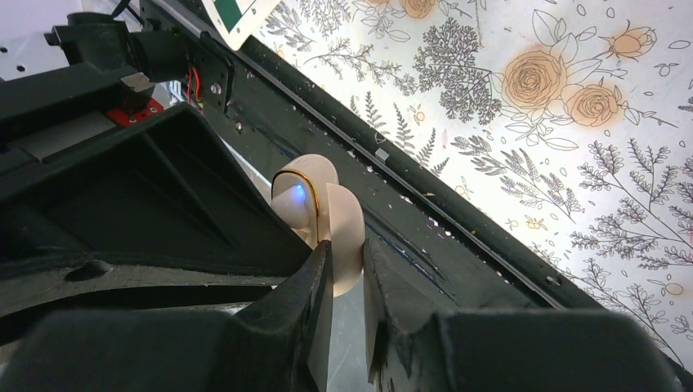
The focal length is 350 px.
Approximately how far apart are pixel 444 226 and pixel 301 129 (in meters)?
0.190

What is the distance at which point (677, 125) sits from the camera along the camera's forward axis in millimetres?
207

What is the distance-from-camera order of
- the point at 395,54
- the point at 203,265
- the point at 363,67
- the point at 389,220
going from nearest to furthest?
the point at 203,265, the point at 395,54, the point at 363,67, the point at 389,220

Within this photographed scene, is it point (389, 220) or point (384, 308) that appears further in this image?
point (389, 220)

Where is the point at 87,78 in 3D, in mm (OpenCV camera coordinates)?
(-79, -37, 106)

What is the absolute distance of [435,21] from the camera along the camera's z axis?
268 mm

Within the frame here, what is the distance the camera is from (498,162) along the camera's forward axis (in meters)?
0.281

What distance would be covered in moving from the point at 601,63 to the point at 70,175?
0.897 feet

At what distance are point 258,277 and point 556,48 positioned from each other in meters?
0.234

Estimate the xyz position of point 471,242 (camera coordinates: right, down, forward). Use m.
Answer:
(0.115, 0.040, 0.331)

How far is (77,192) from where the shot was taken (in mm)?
101

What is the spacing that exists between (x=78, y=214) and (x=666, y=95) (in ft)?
0.953

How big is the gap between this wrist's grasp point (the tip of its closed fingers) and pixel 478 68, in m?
0.189

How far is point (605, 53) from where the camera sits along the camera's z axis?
0.702 feet

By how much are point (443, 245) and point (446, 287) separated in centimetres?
4.9

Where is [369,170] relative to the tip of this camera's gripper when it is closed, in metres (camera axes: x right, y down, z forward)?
(0.021, -0.049, 0.214)

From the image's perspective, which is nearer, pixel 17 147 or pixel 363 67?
pixel 17 147

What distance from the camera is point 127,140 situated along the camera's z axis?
0.104 meters

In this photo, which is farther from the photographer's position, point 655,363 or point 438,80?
point 438,80

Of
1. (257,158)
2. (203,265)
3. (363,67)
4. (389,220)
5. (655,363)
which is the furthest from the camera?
(257,158)

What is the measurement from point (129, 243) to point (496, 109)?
253 millimetres

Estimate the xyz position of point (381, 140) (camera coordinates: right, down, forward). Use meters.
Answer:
(0.031, -0.058, 0.347)

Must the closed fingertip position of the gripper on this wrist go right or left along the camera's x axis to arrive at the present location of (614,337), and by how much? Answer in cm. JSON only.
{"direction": "right", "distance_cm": 2.5}

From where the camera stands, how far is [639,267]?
0.248m

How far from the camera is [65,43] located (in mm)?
352

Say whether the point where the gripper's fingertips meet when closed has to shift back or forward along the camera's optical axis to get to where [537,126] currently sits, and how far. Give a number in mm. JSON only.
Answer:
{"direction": "forward", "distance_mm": 104}

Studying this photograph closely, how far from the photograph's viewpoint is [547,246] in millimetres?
282
